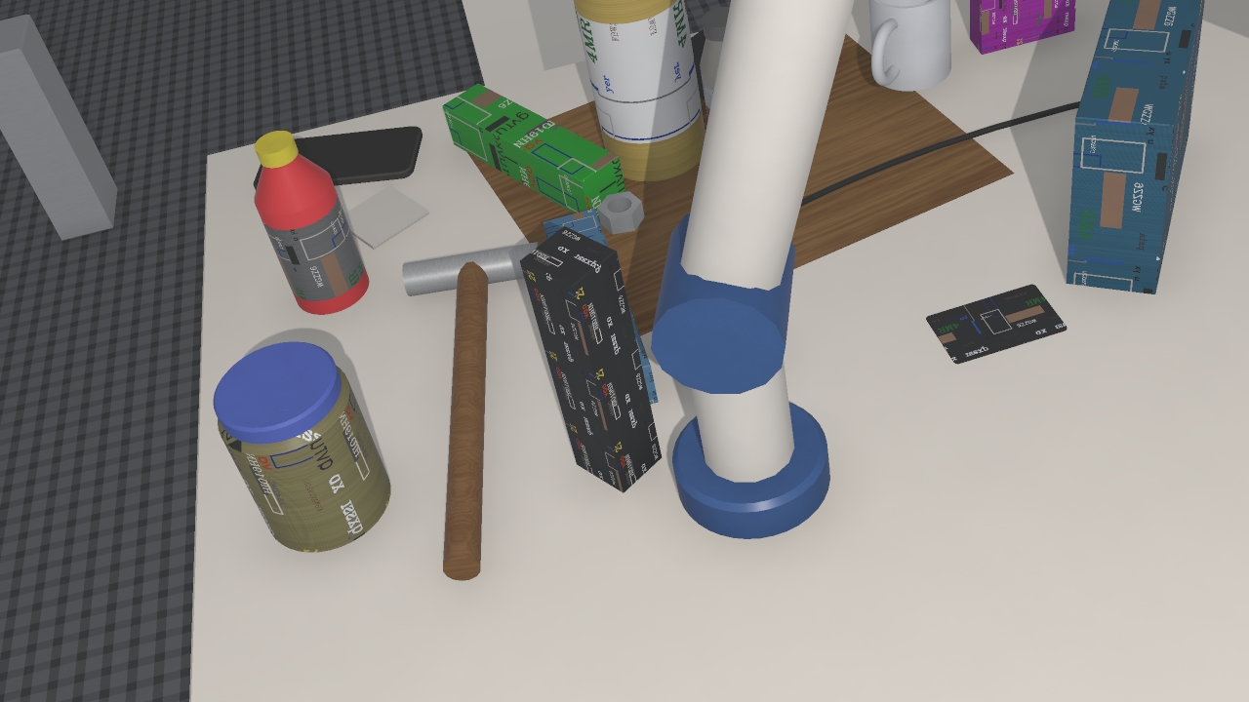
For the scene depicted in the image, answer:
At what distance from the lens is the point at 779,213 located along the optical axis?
79.2 centimetres

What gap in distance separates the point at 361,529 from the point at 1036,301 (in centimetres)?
50.9

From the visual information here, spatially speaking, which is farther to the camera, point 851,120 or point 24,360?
point 24,360

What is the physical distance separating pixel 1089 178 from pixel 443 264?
1.622 feet

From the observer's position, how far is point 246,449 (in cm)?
93.8

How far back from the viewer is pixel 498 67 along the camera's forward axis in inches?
96.60

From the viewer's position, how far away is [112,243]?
2.67 metres

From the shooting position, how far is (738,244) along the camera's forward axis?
2.638ft

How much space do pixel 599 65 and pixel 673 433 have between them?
1.080ft

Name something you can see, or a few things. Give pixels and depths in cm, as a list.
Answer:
- card [995, 324]: 105.8 cm
- bottle [307, 227]: 113.3 cm

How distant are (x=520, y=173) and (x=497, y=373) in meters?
0.23

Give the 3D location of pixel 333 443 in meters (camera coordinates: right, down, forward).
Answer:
(-0.188, 0.060, 0.949)

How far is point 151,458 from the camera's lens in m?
2.24

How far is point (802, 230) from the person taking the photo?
116.9cm

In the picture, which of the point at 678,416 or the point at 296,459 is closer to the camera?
the point at 296,459

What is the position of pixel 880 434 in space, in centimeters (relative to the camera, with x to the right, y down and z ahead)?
(17.5, 5.7, 100.2)

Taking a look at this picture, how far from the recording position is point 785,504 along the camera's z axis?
0.93 m
